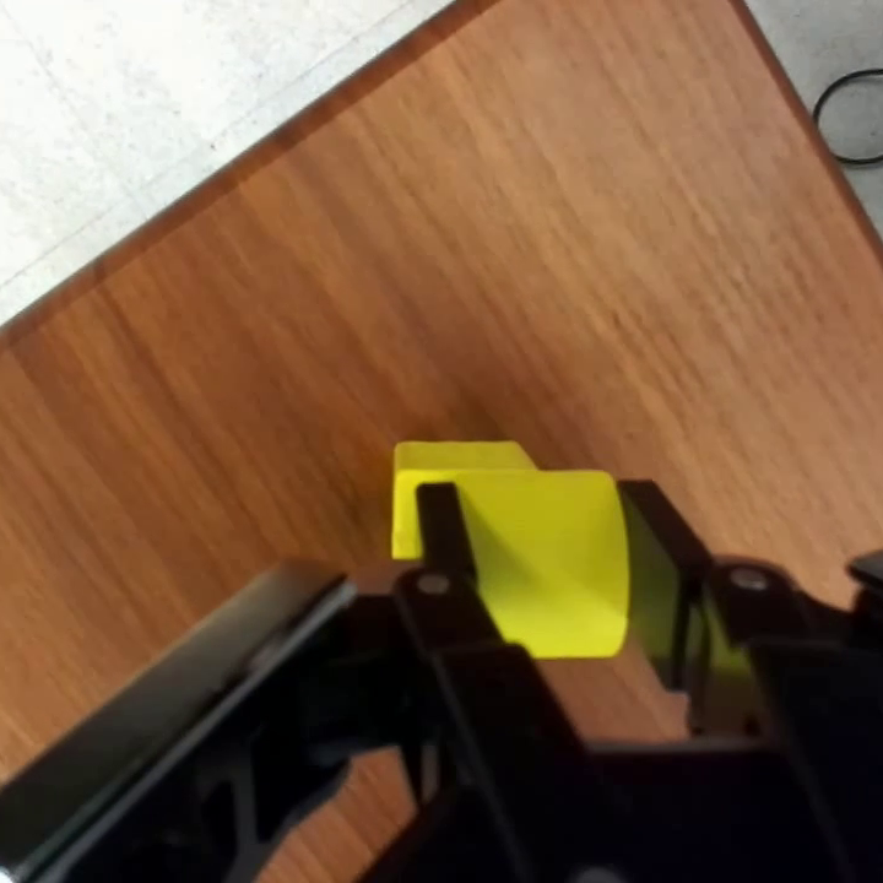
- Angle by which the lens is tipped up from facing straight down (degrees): 10°
